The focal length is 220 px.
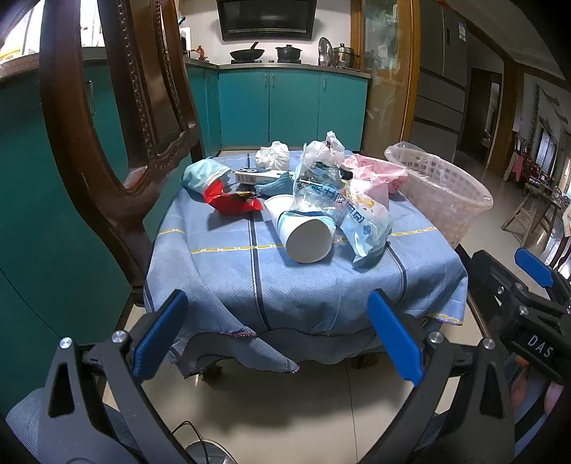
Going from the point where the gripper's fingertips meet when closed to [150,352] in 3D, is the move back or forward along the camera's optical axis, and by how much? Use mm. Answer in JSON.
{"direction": "back", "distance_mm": 66}

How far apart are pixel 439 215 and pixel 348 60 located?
6.791 ft

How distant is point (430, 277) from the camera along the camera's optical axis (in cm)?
22.3

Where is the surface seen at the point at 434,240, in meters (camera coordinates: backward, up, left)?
(-0.256, -0.015, -0.228)

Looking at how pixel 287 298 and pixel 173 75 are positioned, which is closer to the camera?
pixel 287 298

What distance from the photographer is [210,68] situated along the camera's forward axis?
1.217 m

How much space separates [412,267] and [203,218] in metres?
0.287

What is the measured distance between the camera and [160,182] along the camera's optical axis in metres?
0.248

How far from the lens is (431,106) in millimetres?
1353

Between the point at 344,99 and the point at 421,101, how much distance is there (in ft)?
2.328

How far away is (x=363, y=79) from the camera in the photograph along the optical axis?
144.0 cm

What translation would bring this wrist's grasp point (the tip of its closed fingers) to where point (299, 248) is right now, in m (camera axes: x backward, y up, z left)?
(-0.096, 0.016, -0.024)

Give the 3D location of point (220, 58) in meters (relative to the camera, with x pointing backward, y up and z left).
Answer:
(-1.661, 1.726, 0.562)

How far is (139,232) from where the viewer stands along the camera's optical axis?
189 millimetres

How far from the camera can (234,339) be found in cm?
20.3

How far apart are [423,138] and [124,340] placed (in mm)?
2228

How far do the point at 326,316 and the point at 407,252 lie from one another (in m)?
0.134

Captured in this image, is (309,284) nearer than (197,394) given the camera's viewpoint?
Yes

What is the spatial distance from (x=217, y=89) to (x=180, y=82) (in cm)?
139.7

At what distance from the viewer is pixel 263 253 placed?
0.818 ft

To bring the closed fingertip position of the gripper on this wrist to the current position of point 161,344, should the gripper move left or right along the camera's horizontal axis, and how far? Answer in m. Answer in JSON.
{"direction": "left", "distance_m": 0.049}

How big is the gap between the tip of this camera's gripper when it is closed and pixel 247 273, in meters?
0.099

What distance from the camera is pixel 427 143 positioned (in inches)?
62.19

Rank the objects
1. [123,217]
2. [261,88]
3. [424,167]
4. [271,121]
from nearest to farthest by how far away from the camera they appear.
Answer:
[123,217]
[424,167]
[261,88]
[271,121]

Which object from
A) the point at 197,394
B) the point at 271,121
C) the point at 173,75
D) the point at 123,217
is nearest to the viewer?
the point at 123,217

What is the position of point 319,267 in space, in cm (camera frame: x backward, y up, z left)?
(-23.2, -4.0, -4.6)

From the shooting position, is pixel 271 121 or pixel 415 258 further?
pixel 271 121
